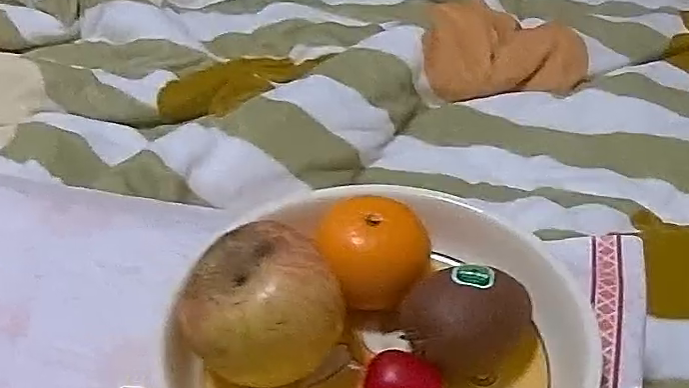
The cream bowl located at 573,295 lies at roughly 13 inches from the camera.
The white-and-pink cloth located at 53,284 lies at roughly 15 inches from the camera.
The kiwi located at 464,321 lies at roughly 13 inches from the camera.
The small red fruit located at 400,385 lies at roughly 12 inches from the camera.
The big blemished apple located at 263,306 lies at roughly 12 inches from the camera.
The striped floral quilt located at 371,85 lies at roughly 33 inches from the camera.
